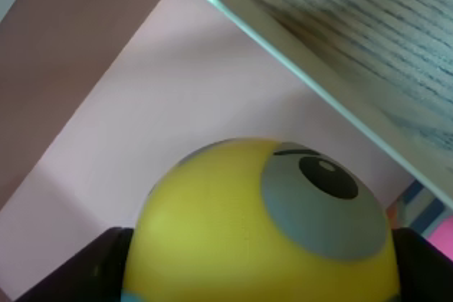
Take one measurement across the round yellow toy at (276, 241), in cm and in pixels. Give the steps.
True size: about 4.5 cm
Opposite edges: (131, 242), (391, 241)
Size in the image = sqrt((391 - 131)^2 + (242 - 241)^2) = 260 px
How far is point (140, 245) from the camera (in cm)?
7.9
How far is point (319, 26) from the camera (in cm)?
19.1
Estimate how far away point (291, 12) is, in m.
0.19
